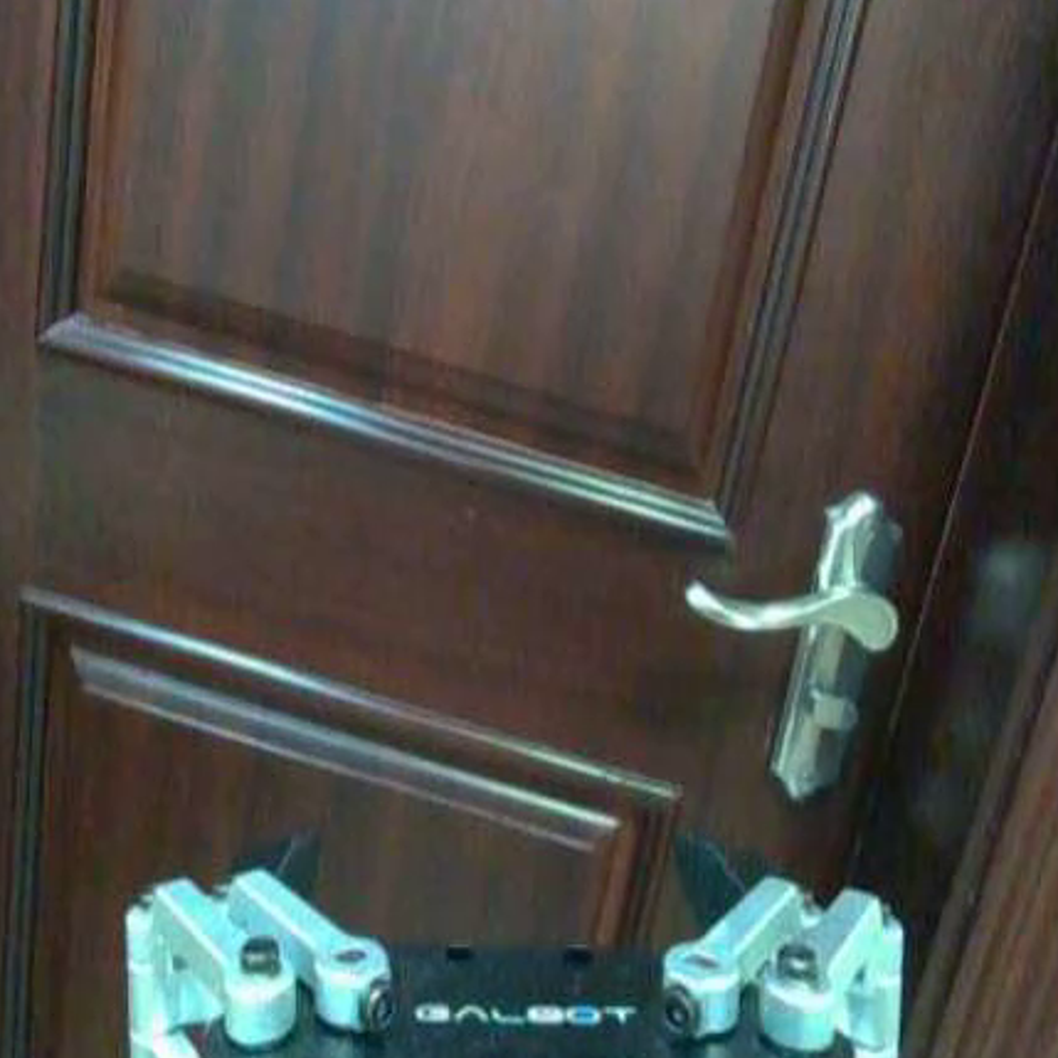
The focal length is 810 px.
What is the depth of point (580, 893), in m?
0.528
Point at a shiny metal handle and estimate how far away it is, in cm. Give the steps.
Position in the image: (852, 610)
Edges: (686, 590), (896, 625)
Size in the image = sqrt((896 - 686)^2 + (625 - 590)^2) = 213 px
Actual size ≈ 11.3 cm
Depth = focal length * actual size / size in the image = 810 * 11.3 / 213 = 43.0 cm
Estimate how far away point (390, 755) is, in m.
0.522
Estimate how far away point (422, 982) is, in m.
0.136
